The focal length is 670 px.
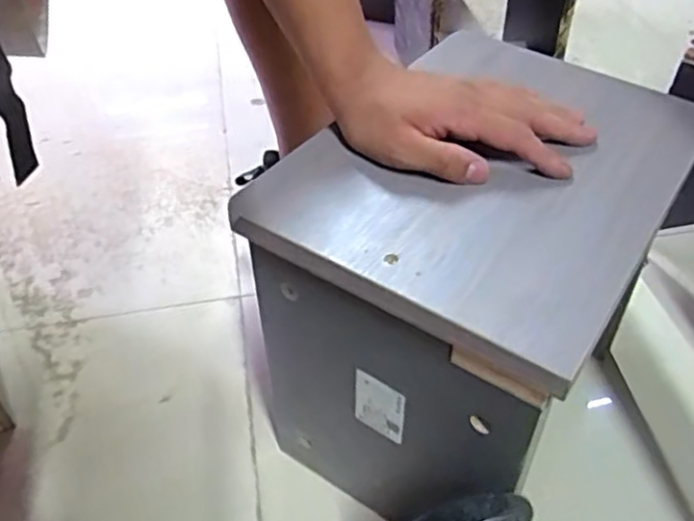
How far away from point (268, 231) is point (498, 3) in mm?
1015

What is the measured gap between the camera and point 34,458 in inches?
24.66

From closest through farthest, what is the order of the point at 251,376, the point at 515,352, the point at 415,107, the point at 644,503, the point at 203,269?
the point at 515,352
the point at 415,107
the point at 644,503
the point at 251,376
the point at 203,269

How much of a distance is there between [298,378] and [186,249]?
35.2 cm

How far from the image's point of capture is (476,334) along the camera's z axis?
341mm

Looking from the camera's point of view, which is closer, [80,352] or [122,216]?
[80,352]

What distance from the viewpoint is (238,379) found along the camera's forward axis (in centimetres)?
67.5

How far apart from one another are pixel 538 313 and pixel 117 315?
0.53 metres

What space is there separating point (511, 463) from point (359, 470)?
6.92 inches

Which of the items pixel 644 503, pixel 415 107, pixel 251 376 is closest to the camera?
pixel 415 107

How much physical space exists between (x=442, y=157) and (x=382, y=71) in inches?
2.65

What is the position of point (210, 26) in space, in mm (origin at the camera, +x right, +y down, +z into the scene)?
(-233, -403, 1182)

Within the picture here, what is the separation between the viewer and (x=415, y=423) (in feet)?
1.46

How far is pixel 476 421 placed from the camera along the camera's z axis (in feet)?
1.33

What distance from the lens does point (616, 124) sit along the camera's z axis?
18.57 inches

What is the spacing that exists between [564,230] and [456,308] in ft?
0.35

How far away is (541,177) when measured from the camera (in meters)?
0.43

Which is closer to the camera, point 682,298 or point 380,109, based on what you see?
point 380,109

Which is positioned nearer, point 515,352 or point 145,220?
point 515,352

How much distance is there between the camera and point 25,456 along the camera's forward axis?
2.063 feet

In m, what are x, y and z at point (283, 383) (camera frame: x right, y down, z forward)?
(-0.048, 0.096, 0.531)

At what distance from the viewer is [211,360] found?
695 millimetres

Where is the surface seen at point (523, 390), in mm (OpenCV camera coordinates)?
(95, 70, 355)
